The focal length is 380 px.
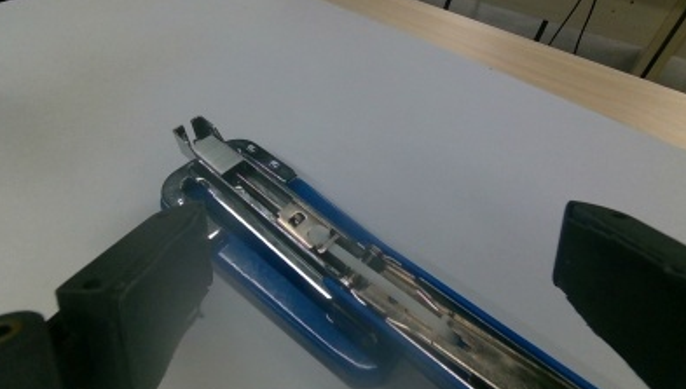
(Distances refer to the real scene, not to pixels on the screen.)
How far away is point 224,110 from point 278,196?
112mm

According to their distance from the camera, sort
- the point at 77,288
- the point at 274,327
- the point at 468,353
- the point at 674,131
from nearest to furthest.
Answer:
1. the point at 77,288
2. the point at 468,353
3. the point at 274,327
4. the point at 674,131

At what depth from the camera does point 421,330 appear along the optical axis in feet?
0.379

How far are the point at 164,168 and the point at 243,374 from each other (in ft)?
0.400

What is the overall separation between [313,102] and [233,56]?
3.36 inches

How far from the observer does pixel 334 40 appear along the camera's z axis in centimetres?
29.3

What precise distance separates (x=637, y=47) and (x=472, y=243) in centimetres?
128.8

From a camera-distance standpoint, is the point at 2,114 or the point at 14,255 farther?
the point at 2,114

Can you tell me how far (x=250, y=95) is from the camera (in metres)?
0.249

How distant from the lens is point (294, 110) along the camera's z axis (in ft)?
0.779

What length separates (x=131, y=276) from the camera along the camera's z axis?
0.061 metres

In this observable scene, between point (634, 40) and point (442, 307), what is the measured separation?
1341mm

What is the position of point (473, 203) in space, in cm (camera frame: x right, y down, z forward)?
(6.5, 0.4, 18.7)

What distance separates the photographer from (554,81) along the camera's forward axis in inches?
11.44

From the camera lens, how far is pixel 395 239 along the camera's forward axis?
17.5 centimetres

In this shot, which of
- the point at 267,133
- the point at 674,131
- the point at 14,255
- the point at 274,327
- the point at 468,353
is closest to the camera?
the point at 468,353

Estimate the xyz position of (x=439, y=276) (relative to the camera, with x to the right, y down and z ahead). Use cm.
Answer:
(4.1, 3.5, 16.2)

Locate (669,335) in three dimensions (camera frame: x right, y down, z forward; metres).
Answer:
(0.057, 0.025, 0.065)

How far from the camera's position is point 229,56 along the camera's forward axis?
0.281 meters

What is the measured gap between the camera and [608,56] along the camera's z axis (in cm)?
113.7

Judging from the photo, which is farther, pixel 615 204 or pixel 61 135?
pixel 61 135

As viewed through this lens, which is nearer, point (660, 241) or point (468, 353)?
point (660, 241)

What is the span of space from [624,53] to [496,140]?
4.033 feet
